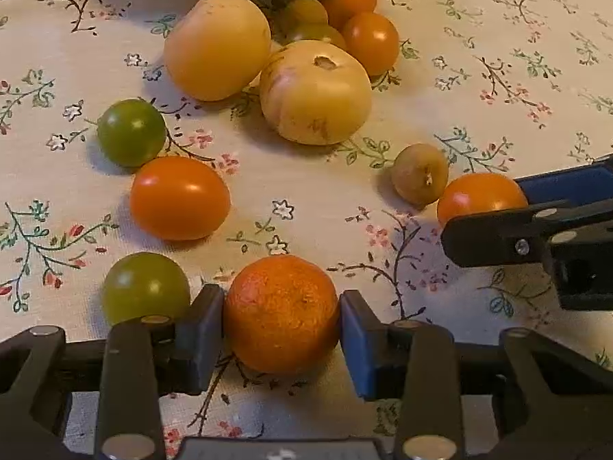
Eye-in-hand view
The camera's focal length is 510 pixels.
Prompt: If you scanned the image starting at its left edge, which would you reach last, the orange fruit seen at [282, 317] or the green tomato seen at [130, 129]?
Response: The orange fruit.

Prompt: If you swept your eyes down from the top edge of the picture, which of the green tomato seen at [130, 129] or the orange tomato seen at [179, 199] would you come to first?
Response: The green tomato.

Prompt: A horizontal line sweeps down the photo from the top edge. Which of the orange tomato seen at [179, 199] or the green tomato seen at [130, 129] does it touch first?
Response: The green tomato.

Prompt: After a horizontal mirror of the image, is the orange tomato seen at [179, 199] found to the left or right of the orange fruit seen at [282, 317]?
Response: Right.

